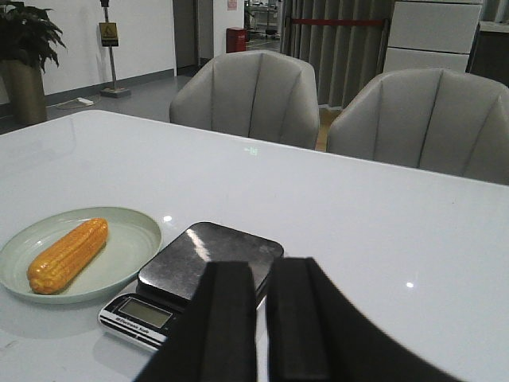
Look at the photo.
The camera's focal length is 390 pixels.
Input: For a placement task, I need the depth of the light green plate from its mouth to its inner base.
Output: About 0.02 m
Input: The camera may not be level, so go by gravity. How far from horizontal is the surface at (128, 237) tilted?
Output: About 3°
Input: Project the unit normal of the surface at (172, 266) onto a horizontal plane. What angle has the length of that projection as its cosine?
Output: About 89°
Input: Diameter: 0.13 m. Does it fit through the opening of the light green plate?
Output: Yes
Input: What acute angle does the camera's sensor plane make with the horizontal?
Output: About 63°
